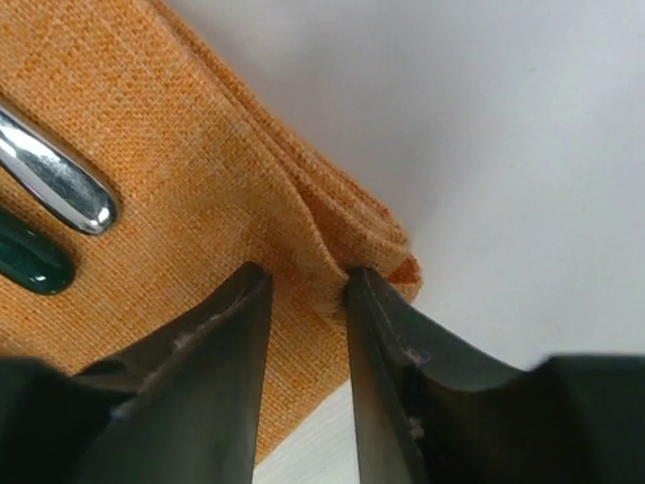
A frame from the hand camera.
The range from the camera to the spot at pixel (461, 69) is 0.155 m.
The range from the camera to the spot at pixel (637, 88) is 0.169 m.
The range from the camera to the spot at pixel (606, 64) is 0.164 m.
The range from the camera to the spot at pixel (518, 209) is 0.176 m.
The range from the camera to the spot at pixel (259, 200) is 0.137 m.
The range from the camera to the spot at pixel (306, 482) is 0.203 m.
